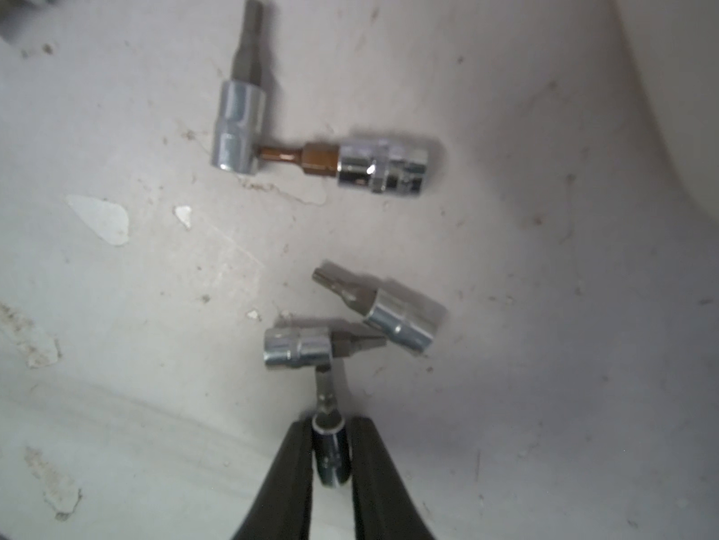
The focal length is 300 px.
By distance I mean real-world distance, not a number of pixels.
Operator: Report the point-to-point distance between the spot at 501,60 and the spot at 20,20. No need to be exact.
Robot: Close to 11 centimeters.
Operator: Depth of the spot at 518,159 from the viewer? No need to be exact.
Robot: 8 centimeters, roughly.
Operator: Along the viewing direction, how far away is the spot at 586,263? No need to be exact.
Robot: Maybe 9 centimeters.
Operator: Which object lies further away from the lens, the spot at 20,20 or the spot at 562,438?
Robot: The spot at 562,438 is more distant.
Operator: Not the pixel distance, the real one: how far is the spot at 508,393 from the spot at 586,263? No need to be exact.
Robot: Around 4 centimeters.
